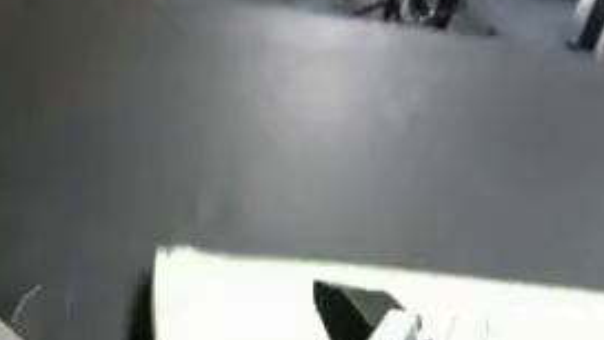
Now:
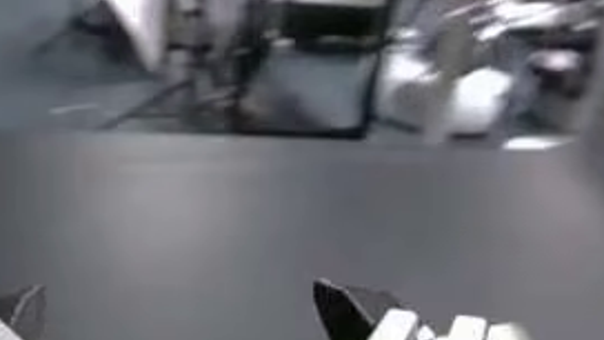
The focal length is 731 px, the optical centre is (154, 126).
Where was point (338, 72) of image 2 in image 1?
[543, 8]
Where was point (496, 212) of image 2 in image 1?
out of view
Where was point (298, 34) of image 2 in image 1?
out of view
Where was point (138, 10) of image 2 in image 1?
out of view
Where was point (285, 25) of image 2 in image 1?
out of view
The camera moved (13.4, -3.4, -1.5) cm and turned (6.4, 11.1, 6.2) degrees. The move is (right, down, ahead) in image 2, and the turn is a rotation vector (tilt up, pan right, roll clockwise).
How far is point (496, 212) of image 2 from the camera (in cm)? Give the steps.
In image 1: out of view, so can't triangulate
Depth by eye ≈ 56.9 cm
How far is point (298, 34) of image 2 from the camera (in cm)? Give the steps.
In image 1: out of view, so can't triangulate
Depth by eye ≈ 412.3 cm
